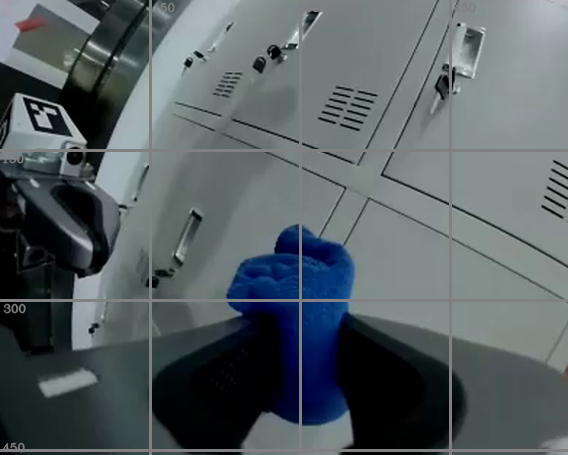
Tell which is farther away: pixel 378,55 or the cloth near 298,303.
pixel 378,55
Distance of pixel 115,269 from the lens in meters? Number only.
0.629
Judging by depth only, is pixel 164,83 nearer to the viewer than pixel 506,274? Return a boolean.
False
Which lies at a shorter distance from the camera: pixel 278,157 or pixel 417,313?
pixel 417,313
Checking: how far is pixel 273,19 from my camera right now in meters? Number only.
0.400
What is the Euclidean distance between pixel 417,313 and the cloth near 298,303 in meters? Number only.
0.180
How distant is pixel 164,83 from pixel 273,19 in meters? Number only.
0.368
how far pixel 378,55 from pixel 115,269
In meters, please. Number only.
0.878
